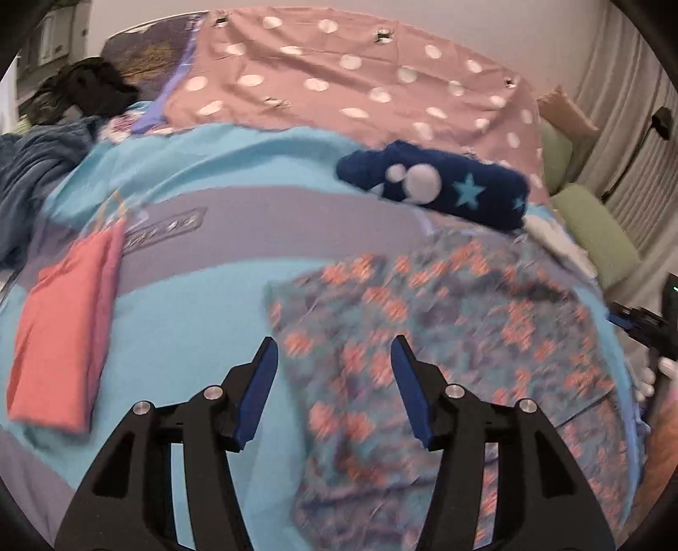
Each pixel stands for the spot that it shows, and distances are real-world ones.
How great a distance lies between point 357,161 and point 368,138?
164 millimetres

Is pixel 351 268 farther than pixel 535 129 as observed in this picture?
No

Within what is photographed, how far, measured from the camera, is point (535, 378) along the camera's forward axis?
18.8 centimetres

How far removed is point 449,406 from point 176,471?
0.584 feet

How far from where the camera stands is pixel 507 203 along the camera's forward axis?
1.169ft

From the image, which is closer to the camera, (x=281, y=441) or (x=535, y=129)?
(x=281, y=441)

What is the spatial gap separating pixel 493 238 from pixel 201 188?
442mm

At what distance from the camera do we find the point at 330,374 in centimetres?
16.2

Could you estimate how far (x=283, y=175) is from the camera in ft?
1.31

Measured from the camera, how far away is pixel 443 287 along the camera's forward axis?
8.93 inches

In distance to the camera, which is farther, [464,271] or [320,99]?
[320,99]

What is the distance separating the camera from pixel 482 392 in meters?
0.17

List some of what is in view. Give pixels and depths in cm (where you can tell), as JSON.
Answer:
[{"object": "folded coral cloth", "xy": [59, 335]}, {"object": "floral garment", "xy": [445, 339], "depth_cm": 19.7}]

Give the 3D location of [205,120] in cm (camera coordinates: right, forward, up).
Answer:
(-33.5, 52.0, 40.0)

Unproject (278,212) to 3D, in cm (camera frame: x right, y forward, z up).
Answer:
(-6.6, 29.0, 7.3)

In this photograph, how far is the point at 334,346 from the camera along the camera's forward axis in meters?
0.18

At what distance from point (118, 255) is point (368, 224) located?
33.1cm

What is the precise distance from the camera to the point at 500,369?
0.19 m
